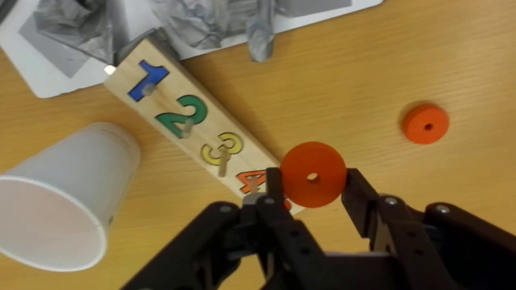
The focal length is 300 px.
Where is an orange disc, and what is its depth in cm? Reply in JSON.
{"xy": [316, 157], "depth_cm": 15.6}
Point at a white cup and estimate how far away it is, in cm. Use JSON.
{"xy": [88, 164], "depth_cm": 21.8}
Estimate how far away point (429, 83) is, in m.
0.244
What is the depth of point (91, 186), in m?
0.206
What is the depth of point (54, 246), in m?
0.228
